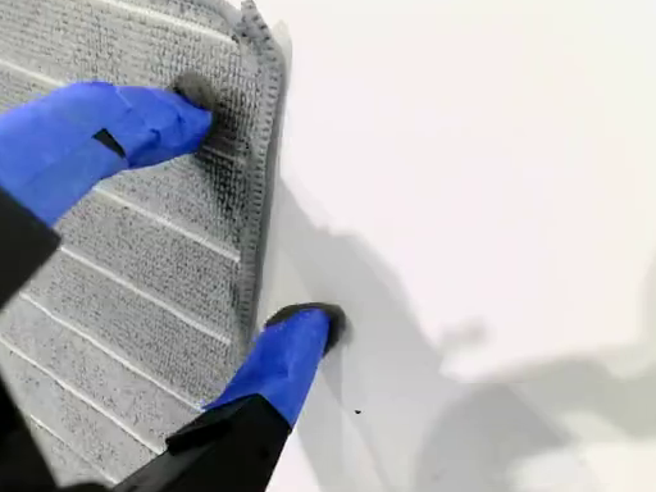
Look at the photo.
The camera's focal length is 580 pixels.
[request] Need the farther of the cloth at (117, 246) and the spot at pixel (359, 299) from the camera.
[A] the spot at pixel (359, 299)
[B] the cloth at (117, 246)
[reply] B
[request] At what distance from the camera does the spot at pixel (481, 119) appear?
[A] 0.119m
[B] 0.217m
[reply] A
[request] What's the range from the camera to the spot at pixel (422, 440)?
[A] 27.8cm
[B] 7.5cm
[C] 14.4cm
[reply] C
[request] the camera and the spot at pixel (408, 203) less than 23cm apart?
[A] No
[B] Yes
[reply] B
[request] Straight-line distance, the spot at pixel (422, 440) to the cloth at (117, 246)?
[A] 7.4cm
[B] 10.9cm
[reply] B
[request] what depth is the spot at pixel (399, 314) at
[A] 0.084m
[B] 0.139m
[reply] B
